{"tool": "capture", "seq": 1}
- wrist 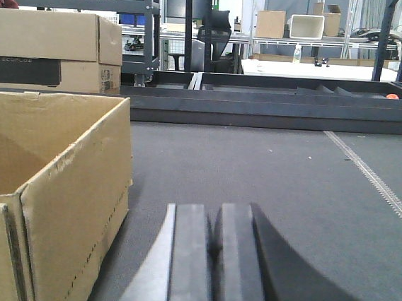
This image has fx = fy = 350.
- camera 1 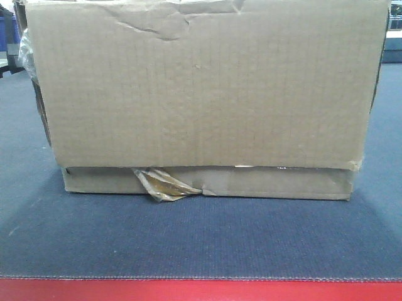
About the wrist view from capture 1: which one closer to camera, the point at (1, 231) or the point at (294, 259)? The point at (294, 259) is closer.
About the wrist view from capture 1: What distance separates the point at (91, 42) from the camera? Its depth is about 99.6 cm.
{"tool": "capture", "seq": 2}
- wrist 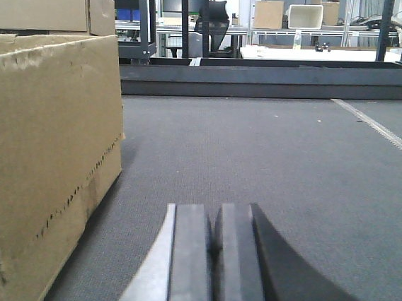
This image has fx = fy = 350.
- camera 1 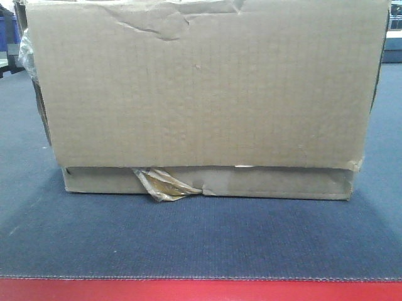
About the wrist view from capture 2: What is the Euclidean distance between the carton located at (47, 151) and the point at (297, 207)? Roughly 30.3 cm.
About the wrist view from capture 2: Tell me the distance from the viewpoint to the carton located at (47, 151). Roughly 28.8 cm.
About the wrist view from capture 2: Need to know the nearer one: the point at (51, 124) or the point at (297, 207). The point at (51, 124) sits closer.
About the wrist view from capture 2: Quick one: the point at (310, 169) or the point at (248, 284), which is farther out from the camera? The point at (310, 169).
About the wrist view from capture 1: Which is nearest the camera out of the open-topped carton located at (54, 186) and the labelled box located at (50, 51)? The open-topped carton is nearer the lens.
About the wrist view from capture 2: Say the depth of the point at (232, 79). The depth is 94.2 cm.
